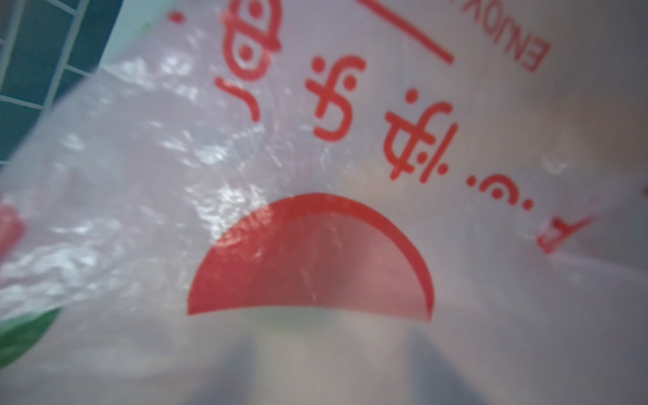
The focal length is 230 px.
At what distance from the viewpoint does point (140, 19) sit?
24.0cm

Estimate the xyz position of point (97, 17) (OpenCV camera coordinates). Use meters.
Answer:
(-0.288, -0.226, 0.284)

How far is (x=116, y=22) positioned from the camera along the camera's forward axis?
0.256 metres

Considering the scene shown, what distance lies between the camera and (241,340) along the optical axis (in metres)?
0.078

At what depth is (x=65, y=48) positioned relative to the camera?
11.16 inches

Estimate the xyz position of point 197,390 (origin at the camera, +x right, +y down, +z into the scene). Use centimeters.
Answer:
(-4.2, 5.3, 7.2)

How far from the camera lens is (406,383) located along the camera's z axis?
3.13 inches

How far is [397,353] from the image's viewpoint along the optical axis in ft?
0.274

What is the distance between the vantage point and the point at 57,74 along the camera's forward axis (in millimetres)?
294

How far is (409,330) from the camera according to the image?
88 millimetres

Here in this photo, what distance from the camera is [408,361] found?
0.272ft
